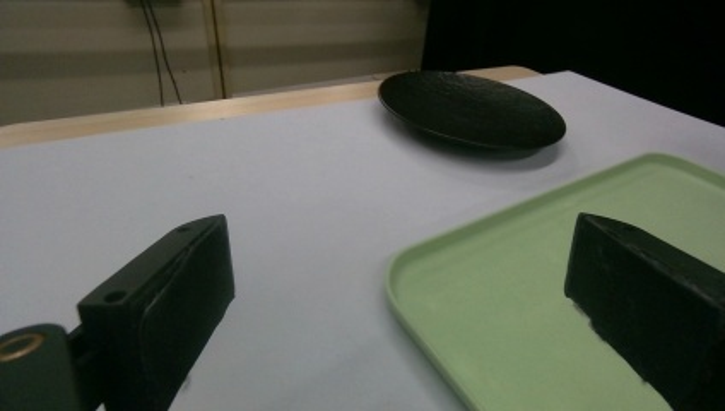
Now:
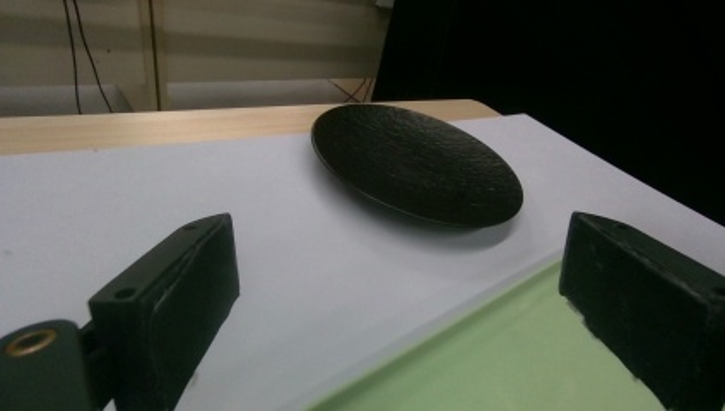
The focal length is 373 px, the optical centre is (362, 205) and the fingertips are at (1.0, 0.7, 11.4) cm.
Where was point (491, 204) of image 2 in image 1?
[536, 136]
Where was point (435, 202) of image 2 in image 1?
[486, 138]
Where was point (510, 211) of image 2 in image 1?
[553, 139]
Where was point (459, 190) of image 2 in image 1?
[507, 129]
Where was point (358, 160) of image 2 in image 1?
[418, 112]
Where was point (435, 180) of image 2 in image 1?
[485, 124]
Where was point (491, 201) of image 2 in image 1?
[536, 134]
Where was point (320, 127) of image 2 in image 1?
[384, 90]
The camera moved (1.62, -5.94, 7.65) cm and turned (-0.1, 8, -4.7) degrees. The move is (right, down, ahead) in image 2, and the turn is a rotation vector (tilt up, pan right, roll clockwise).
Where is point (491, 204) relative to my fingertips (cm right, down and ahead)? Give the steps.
In image 1: (536, 136)
Lens distortion: small
Without the rotation = (536, 136) rotated by (0.1, -8, 4.7) degrees = (481, 151)
Parallax in y = 151 - 204 = -53 px
Pixels from centre = 151 - 205 = -54 px
Depth = (focal length · move down - pixels from centre · move ahead) / parallax = (373 · (-5.94) - (-54) · 7.65) / (-53) = (-2215.62 - (-413.1)) / (-53) = -1802.52 / (-53) = 34.0 cm
Right of the camera = (x - centre x) · depth / focal length = (491 - 362) · 34.0 / 373 = 11.8 cm
Down from the camera = (y - centre y) · depth / focal length = (204 - 205) · 34.0 / 373 = -0.1 cm
From the fingertips = (right, down, depth) - fingertips = (11.8, -0.1, 34.0) - (1.0, 0.7, 11.4) = (10.8, -0.8, 22.6) cm
Would the fingertips close on that exact spot? no
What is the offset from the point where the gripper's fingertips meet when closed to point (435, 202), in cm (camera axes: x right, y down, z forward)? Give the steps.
In image 1: (486, 138)
Lens distortion: small
Without the rotation = (486, 138) rotated by (0.1, -8, 4.7) degrees = (435, 148)
Parallax in y = 148 - 202 = -54 px
Pixels from centre = 148 - 205 = -57 px
Depth = (focal length · move down - pixels from centre · move ahead) / parallax = (373 · (-5.94) - (-57) · 7.65) / (-54) = (-2215.62 - (-436.05)) / (-54) = -1779.57 / (-54) = 33.0 cm
Right of the camera = (x - centre x) · depth / focal length = (435 - 362) · 33.0 / 373 = 6.5 cm
Down from the camera = (y - centre y) · depth / focal length = (202 - 205) · 33.0 / 373 = -0.3 cm
From the fingertips = (right, down, depth) - fingertips = (6.5, -0.3, 33.0) - (1.0, 0.7, 11.4) = (5.5, -1.0, 21.6) cm
Would the fingertips close on that exact spot? no
